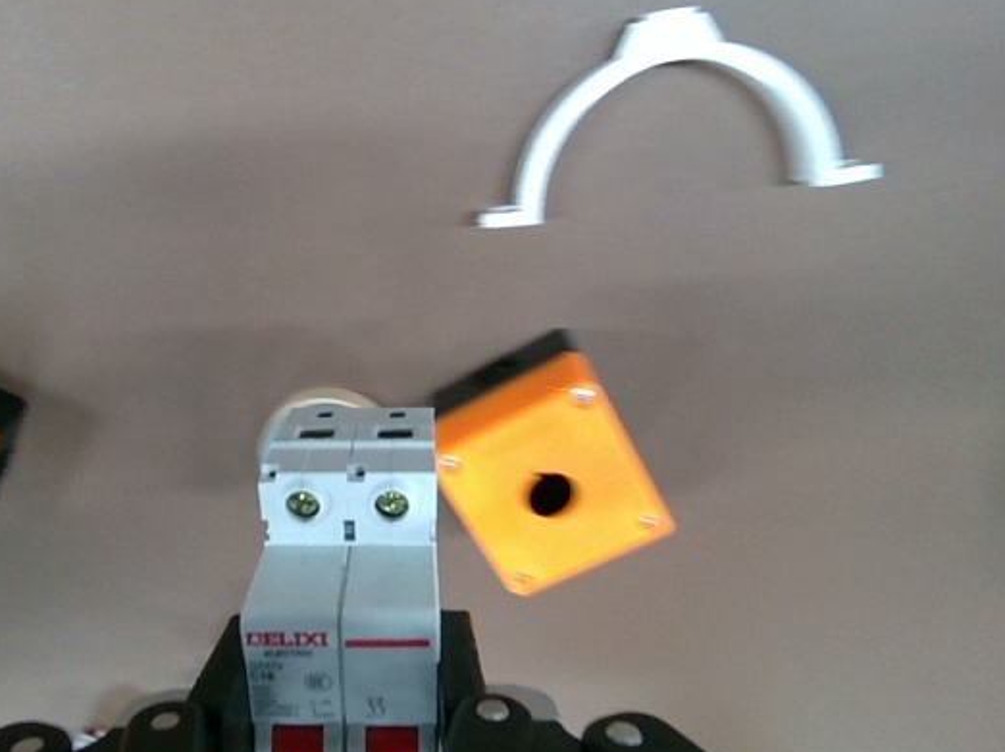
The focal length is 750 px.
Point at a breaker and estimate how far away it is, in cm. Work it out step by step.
Position in the image: (343, 599)
Edge pixels: (241, 617), (439, 617)
Size in the image = 439 - 241 = 198 px
Actual size ≈ 3.5 cm
Distance from the camera = focal length × actual size / size in the image = 750 × 3.5 / 198 = 13.3 cm
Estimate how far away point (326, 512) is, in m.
0.15
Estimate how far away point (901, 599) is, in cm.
38.7
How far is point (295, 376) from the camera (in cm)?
35.1
